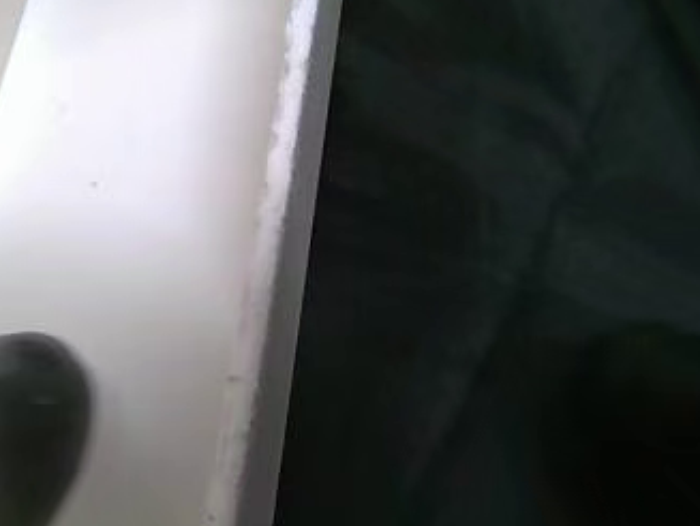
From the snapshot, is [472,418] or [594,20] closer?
[472,418]

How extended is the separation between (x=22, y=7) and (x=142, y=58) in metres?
0.04

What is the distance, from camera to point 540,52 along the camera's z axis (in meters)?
0.16

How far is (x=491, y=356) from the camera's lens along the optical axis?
0.12 metres

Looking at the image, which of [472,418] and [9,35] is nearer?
[472,418]

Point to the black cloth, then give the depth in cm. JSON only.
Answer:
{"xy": [596, 321], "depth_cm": 13.1}

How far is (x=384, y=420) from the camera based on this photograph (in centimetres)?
11.2

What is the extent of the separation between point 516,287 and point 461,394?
0.99 inches

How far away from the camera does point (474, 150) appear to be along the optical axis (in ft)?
0.49

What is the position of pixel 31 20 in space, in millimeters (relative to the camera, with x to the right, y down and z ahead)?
(-69, -52, 181)

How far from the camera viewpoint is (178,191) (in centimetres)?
15.4

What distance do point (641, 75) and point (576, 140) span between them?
0.02 meters

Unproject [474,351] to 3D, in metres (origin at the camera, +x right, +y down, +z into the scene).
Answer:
(0.017, 0.013, 0.124)

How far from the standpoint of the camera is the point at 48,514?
2.92 inches

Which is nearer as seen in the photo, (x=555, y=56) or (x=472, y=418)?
(x=472, y=418)

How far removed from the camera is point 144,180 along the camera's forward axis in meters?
0.16

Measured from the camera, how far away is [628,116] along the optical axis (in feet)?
0.51
